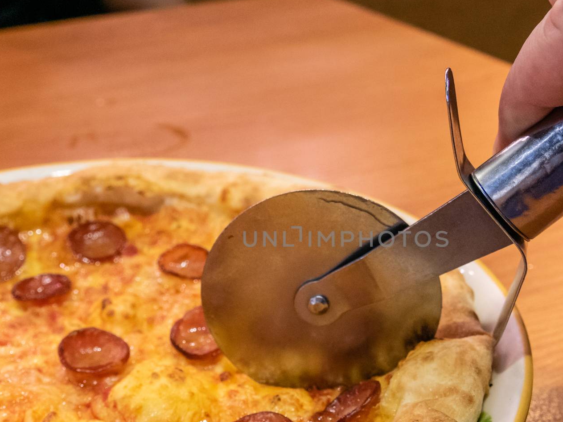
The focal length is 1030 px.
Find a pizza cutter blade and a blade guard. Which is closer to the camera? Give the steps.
Pizza cutter blade: pixel (278, 276), depth ~ 30.1 cm
Blade guard: pixel (482, 199), depth ~ 25.9 cm
Depths: 25.9 < 30.1
Closer: blade guard
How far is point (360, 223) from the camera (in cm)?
29.4
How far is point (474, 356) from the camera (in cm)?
29.3
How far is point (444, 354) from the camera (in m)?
0.295
